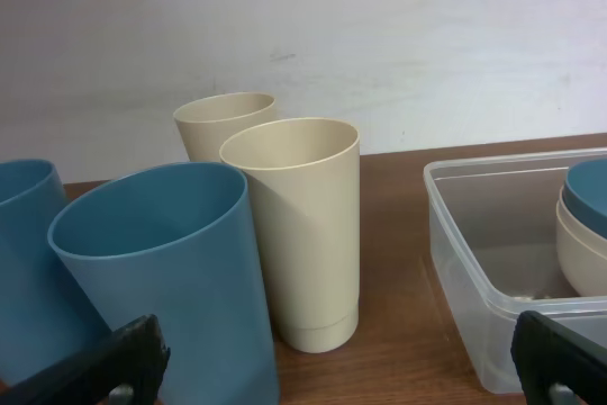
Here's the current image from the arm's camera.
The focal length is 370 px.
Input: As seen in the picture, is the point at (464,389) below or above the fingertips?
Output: below
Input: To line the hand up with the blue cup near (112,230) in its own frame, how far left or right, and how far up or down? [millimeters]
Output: left: 128 millimeters and down: 30 millimeters
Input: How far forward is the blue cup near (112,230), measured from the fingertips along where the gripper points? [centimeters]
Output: ~10.4 centimeters
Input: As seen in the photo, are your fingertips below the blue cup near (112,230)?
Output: yes
